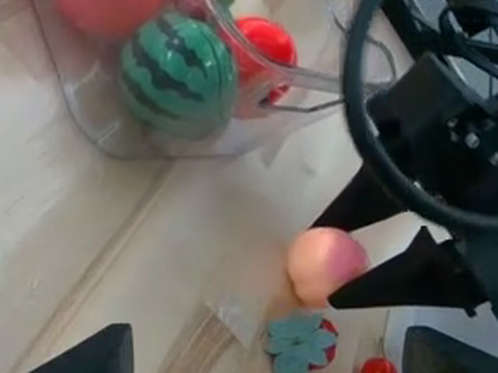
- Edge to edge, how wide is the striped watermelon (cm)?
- Approximately 5.4 centimetres.
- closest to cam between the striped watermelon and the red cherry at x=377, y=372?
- The striped watermelon is nearer the lens.
